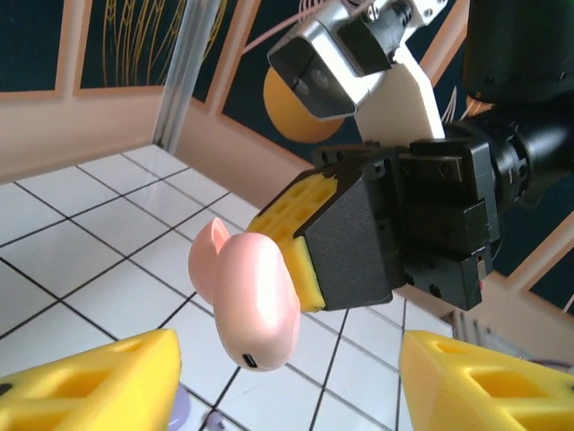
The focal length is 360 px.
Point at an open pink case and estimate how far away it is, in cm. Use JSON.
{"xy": [247, 301], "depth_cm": 10.4}
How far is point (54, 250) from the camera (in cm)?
42.5
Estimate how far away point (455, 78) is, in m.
0.59
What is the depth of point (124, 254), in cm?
46.7
